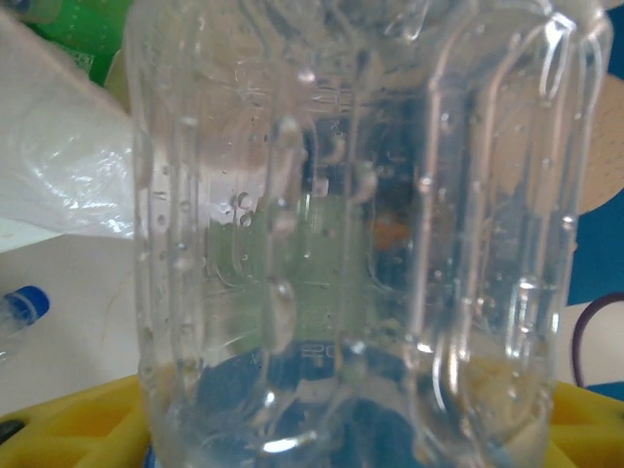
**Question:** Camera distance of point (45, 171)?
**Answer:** 3.9 in

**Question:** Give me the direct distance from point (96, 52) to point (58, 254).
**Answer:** 8.6 in

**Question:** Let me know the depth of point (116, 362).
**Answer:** 16.3 in

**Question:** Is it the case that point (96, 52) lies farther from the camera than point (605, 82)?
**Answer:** no

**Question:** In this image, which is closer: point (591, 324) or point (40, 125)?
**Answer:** point (40, 125)

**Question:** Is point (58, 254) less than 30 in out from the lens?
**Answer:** yes

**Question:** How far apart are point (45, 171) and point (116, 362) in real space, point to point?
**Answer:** 15.0 in

